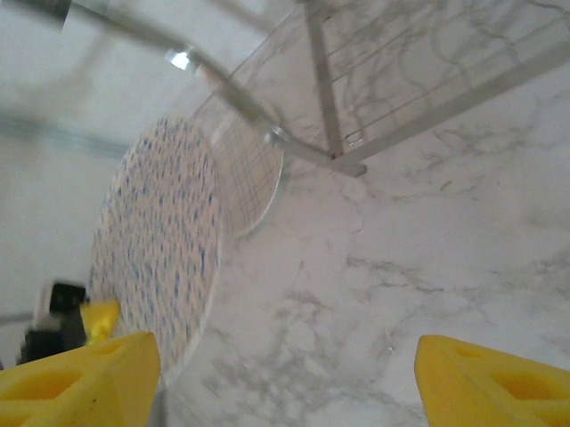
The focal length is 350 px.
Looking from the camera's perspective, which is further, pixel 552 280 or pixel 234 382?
pixel 234 382

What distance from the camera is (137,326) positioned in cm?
32.4

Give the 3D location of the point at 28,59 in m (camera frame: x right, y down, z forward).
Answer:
(-0.464, -0.284, 0.627)

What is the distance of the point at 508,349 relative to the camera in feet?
0.984

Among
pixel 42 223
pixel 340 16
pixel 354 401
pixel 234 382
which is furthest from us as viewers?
pixel 42 223

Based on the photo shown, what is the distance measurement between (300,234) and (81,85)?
1.835 ft

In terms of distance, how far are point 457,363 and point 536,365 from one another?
16 mm

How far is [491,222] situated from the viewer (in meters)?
0.323

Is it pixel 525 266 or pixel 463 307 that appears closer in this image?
pixel 525 266

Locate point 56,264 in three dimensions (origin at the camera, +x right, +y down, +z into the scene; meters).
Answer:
(-0.504, 0.107, 0.768)

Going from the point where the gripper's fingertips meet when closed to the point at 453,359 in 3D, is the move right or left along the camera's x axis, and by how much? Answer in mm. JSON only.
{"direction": "right", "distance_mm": 35}

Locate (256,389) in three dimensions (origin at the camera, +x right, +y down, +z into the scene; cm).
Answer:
(-4.3, 26.7, 53.8)

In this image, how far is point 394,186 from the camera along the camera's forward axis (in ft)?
1.329

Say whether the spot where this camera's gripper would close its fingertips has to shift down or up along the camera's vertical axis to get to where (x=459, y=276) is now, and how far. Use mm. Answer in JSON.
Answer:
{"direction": "down", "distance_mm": 22}

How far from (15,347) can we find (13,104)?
501mm

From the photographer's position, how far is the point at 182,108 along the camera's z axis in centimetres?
81.3

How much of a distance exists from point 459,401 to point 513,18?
391mm

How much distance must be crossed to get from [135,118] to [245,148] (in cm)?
37.2

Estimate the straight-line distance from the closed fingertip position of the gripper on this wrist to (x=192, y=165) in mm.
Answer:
229

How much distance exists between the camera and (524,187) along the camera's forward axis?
1.006ft

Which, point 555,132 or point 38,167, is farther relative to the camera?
point 38,167

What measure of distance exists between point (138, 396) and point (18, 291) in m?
0.815

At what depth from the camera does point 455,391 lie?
0.073 metres

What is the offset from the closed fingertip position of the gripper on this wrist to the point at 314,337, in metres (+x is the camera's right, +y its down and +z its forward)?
(0.039, 0.125, 0.371)

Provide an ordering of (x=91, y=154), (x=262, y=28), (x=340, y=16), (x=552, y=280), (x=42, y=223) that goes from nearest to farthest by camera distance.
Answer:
(x=552, y=280), (x=340, y=16), (x=262, y=28), (x=42, y=223), (x=91, y=154)

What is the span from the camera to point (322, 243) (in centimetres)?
47.6

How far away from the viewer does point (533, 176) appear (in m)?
0.302
